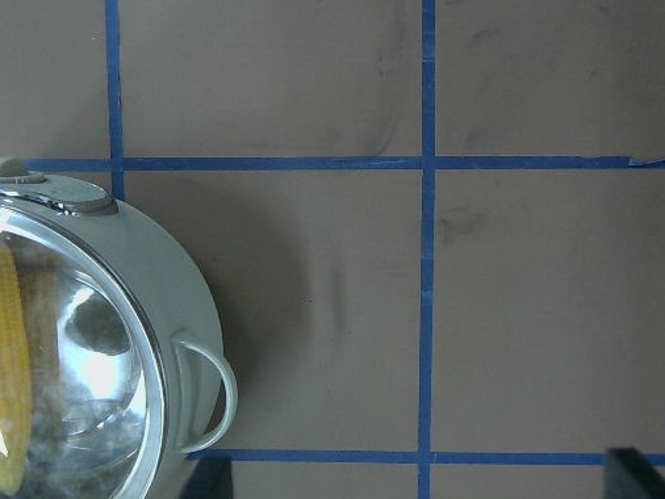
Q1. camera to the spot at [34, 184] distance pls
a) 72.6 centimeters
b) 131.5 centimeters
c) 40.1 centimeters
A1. c

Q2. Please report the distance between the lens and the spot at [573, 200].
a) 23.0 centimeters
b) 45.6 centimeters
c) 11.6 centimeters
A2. b

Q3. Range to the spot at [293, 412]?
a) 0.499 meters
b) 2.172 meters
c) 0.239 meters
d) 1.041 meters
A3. a

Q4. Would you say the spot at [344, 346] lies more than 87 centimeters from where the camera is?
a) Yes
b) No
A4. b

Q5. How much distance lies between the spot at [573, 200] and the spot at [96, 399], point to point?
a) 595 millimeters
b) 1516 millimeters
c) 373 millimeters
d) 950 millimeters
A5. c

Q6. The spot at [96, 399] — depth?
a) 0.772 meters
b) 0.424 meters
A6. b

